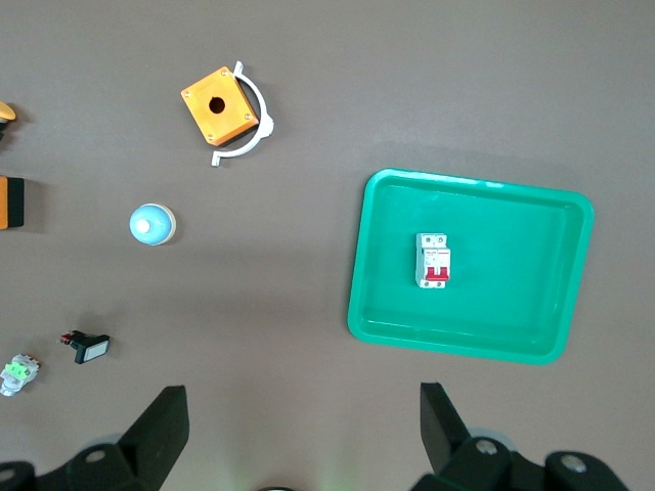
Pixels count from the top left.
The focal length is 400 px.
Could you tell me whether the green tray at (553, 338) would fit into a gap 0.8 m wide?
yes

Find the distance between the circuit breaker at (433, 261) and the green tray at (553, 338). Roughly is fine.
around 0.24 m

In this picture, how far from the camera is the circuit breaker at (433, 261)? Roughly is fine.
around 0.54 m

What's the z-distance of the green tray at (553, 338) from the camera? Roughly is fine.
around 0.60 m

